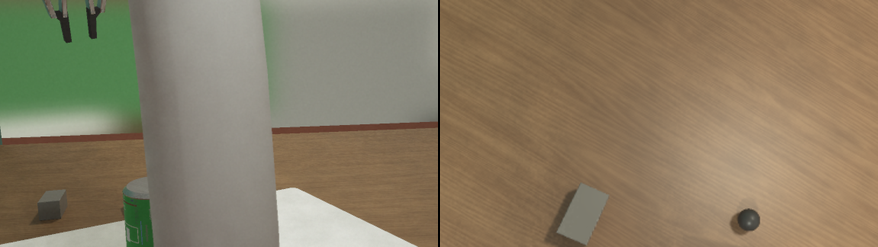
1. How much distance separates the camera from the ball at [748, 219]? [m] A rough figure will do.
0.44
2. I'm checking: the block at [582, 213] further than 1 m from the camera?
no
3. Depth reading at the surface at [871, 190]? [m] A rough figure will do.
0.50
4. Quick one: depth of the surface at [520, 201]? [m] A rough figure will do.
0.44
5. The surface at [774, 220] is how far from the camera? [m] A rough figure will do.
0.47
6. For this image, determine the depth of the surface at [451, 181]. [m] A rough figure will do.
0.43
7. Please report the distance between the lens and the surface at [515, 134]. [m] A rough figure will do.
0.46
